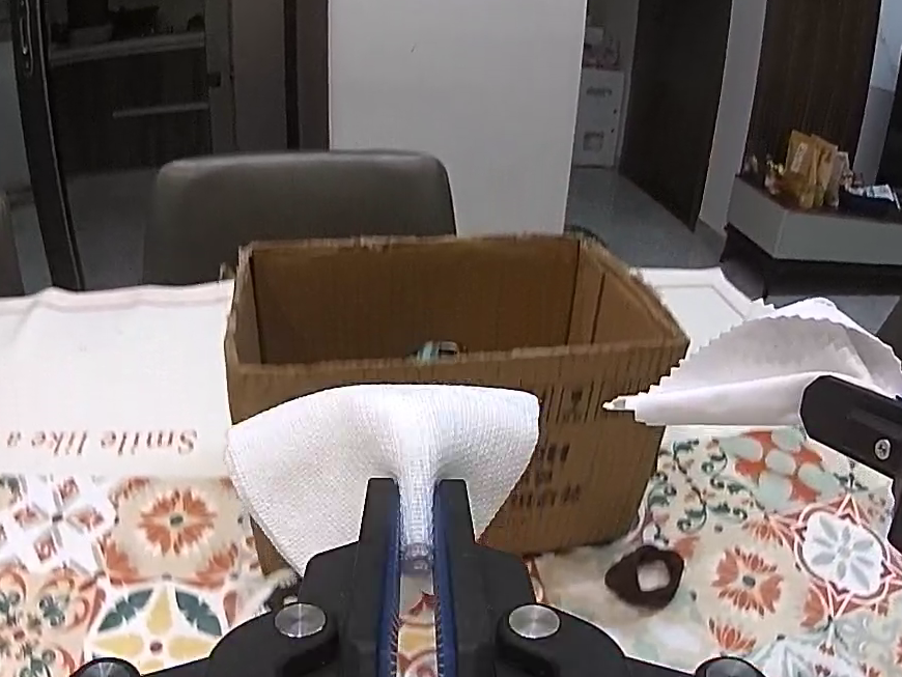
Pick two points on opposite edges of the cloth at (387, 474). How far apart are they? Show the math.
True size: about 6.2 cm
Edge pixels: (234, 484), (525, 466)
Size in the image = sqrt((525 - 234)^2 + (484 - 466)^2) = 292 px
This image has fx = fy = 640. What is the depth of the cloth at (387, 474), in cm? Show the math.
Depth = focal length * true size / size in the image = 640 * 6.2 / 292 = 13.6 cm
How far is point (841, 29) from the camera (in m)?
2.039
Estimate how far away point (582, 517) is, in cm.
36.0
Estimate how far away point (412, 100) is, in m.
1.388
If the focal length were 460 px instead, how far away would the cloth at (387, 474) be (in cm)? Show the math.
Depth = focal length * true size / size in the image = 460 * 6.2 / 292 = 9.8 cm
